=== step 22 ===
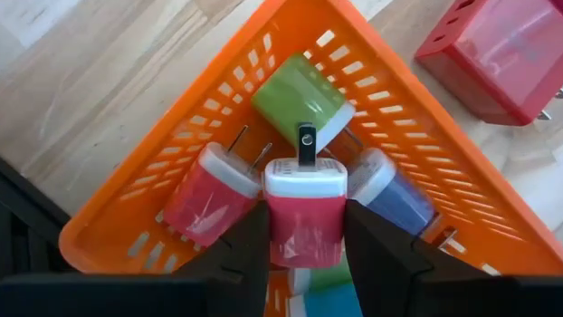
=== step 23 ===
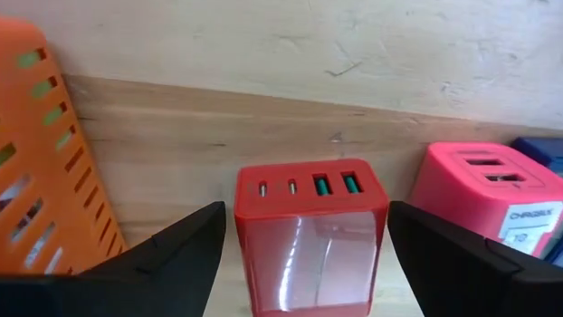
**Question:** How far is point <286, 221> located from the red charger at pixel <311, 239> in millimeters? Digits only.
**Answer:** 10

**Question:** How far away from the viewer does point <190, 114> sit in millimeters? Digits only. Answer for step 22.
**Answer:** 78

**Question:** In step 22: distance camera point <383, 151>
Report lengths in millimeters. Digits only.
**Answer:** 127

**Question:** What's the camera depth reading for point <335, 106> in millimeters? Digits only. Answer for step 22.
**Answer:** 105

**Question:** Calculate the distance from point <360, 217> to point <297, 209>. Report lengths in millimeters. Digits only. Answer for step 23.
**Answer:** 17

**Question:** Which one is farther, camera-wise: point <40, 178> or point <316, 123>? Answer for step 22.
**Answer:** point <40, 178>

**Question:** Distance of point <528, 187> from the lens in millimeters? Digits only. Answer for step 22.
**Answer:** 161

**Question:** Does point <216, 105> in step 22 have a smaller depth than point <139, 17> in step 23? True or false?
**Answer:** false

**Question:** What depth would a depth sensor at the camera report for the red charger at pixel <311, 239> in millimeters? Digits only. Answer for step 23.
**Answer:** 82

